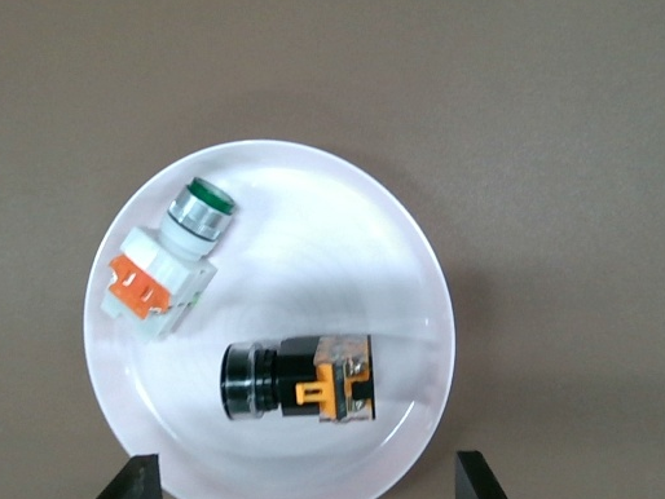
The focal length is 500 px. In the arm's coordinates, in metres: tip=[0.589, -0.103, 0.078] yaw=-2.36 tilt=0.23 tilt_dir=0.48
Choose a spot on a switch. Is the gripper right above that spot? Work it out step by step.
Switch: at (298, 379)
Going straight down, the gripper lands at: (339, 414)
Offset right in the picture ≈ -0.018 m
Offset up in the picture ≈ 0.015 m
Picture right, in the arm's axes = (cos(yaw), sin(yaw)) = (cos(-2.36), sin(-2.36)) = (-0.710, -0.704)
Picture up, in the arm's axes = (-sin(yaw), cos(yaw)) = (0.704, -0.710)
Move = offset right × picture right + offset up × picture up = -0.018 × (-0.710, -0.704) + 0.015 × (0.704, -0.710) = (0.023, 0.002) m
Goal = tip + move = (0.589, -0.103) + (0.023, 0.002) = (0.612, -0.101) m
Distance to move = √(0.023² + 0.002²) = 0.023 m
Lined up (within 0.02 m)? 0.023 ≥ 0.02, so no
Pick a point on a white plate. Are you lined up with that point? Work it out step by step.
White plate: at (273, 272)
Going straight down, the gripper lands at: (339, 414)
Offset right in the picture ≈ -0.040 m
Offset up in the picture ≈ 0.059 m
Picture right, in the arm's axes = (cos(yaw), sin(yaw)) = (cos(-2.36), sin(-2.36)) = (-0.710, -0.704)
Picture up, in the arm's axes = (-sin(yaw), cos(yaw)) = (0.704, -0.710)
Move = offset right × picture right + offset up × picture up = -0.040 × (-0.710, -0.704) + 0.059 × (0.704, -0.710) = (0.070, -0.014) m
Goal = tip + move = (0.589, -0.103) + (0.070, -0.014) = (0.659, -0.117) m
Distance to move = √(0.070² + (-0.014)²) = 0.071 m
Lined up (within 0.02 m)? 0.071 ≥ 0.02, so no
